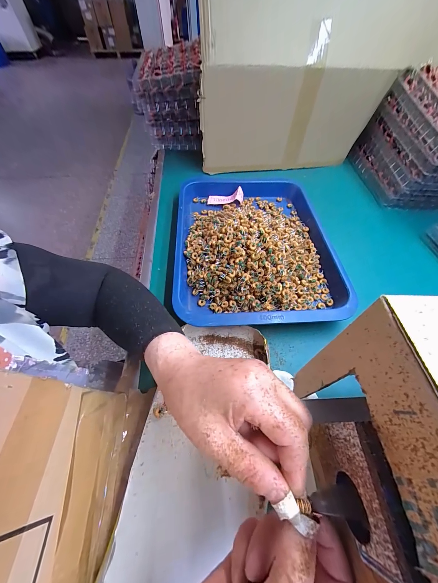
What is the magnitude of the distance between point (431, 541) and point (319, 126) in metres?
0.762

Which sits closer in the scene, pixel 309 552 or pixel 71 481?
pixel 309 552

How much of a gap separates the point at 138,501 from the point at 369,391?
0.836 ft

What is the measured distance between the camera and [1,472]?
0.142 metres

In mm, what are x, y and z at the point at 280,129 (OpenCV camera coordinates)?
(156, -410, 550)

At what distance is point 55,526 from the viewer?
0.174m

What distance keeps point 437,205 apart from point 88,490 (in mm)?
829

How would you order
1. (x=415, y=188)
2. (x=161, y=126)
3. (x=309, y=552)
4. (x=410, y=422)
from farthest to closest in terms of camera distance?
(x=161, y=126) → (x=415, y=188) → (x=309, y=552) → (x=410, y=422)

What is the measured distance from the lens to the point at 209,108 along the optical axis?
0.448 m

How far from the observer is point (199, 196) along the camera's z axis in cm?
53.2

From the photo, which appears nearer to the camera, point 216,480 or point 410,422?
point 410,422

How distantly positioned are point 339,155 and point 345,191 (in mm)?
130

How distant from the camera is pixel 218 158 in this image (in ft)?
1.883

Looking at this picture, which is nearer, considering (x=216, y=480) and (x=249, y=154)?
(x=216, y=480)

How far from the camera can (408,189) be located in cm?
49.1

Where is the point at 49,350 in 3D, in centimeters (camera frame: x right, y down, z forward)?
(-17.9, 6.2, 23.0)

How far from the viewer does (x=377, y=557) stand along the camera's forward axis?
0.116 meters

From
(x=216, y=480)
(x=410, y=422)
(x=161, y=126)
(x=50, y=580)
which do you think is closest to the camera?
(x=410, y=422)

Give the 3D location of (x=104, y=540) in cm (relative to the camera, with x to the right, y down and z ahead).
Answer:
(-11.3, 24.7, 21.6)

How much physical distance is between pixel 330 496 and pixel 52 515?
0.212 metres

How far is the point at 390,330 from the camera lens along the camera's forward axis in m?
0.121

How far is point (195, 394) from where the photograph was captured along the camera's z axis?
0.159 meters

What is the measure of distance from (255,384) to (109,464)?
22.0 cm
